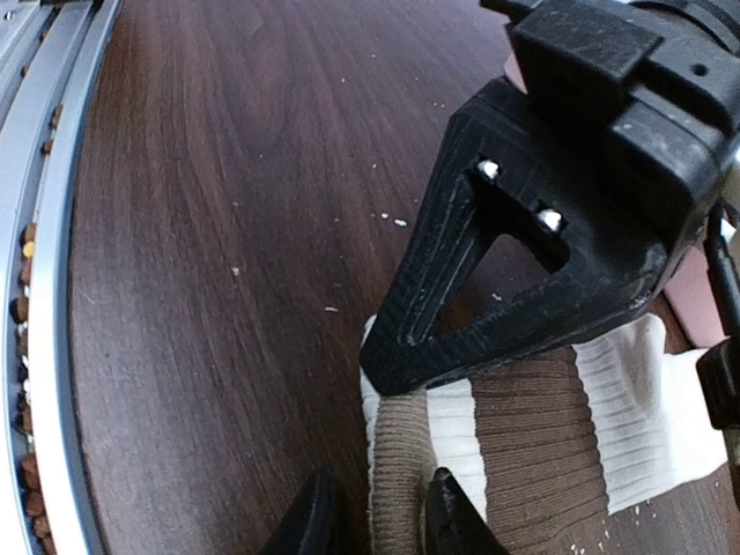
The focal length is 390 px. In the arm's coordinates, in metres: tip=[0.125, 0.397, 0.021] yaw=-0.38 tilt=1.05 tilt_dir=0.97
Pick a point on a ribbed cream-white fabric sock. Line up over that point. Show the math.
Ribbed cream-white fabric sock: pixel (659, 442)
Spot straight below the gripper: (378, 485)
Offset right in the picture ≈ 0.141 m
Offset up in the picture ≈ 0.005 m
Picture right, in the arm's axes = (cos(yaw), sin(yaw)) = (cos(-0.38), sin(-0.38)) = (0.929, -0.371)
Picture up, in the arm's axes = (-sin(yaw), cos(yaw)) = (0.371, 0.929)
Move = offset right * picture right + offset up * picture up = 0.141 * (0.929, -0.371) + 0.005 * (0.371, 0.929) = (0.133, -0.048) m
Target = tip + move = (0.125, 0.397) + (0.133, -0.048) = (0.258, 0.349) m
Distance to move = sqrt(0.133^2 + (-0.048)^2) = 0.141 m
Already lined up (within 0.02 m)? 0.141 >= 0.02, so no
